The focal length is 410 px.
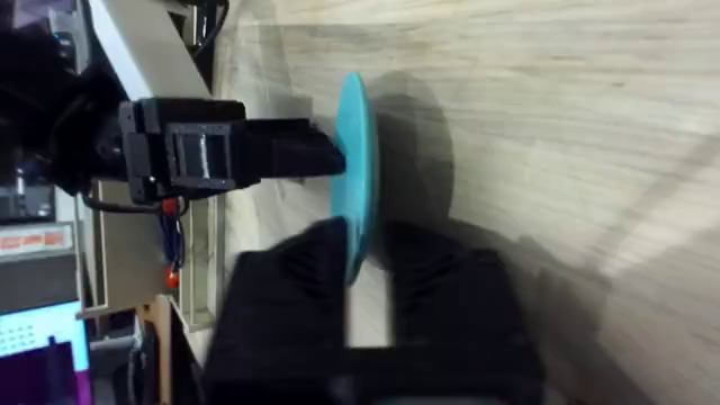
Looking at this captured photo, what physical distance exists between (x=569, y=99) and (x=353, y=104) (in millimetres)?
107

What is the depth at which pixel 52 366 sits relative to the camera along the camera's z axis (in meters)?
1.40

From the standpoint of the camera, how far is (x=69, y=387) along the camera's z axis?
143.1 cm

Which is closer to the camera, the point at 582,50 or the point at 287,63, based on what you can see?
the point at 582,50

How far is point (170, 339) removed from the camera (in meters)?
1.20

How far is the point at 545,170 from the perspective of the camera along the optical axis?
16.0 cm

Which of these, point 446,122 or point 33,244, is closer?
point 446,122

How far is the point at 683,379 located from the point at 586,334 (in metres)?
0.03

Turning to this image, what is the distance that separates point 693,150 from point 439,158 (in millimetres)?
103

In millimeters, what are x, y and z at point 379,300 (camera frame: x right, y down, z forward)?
(9, 64, 253)

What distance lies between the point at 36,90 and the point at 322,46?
202 millimetres

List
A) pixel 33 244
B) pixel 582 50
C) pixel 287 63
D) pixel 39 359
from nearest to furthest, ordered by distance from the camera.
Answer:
pixel 582 50
pixel 287 63
pixel 39 359
pixel 33 244

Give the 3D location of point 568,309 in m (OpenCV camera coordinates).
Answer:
(0.077, 0.043, 0.156)

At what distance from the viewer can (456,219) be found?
19.9 centimetres

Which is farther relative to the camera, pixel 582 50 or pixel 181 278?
pixel 181 278

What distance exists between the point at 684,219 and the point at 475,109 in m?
0.09

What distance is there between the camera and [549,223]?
0.526ft

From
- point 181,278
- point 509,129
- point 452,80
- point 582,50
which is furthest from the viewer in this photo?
point 181,278

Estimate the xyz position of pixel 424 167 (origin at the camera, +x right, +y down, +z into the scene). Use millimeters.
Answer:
(31, -15, 214)

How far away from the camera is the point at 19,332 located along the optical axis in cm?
134.8

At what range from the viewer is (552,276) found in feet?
0.53

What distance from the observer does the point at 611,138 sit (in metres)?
0.14

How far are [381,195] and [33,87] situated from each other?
10.09 inches
